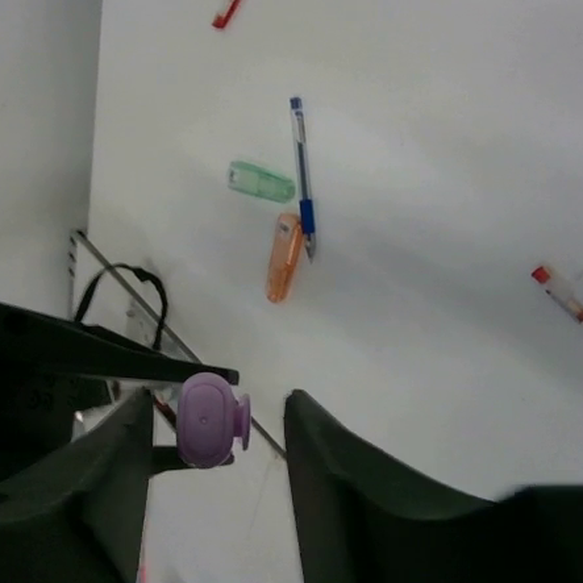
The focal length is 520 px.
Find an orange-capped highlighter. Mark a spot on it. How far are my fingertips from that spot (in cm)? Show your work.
Where the fingertips would meet: pixel (219, 397), depth ≈ 14.9 cm
Orange-capped highlighter: pixel (288, 240), depth ≈ 45.4 cm
Forward = object depth − fingertip depth = 45.4 − 14.9 = 30.5 cm
Right of the fingertips ≈ 5.5 cm
Down from the fingertips ≈ -9.3 cm
Total distance = √(forward² + right² + down²) = √(30.5² + 5.5² + (-9.3)²) = 32.4 cm
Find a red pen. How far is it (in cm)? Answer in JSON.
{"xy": [221, 23], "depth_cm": 48.8}
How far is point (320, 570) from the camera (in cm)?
8.9
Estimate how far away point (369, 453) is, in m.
0.095
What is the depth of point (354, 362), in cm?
43.2
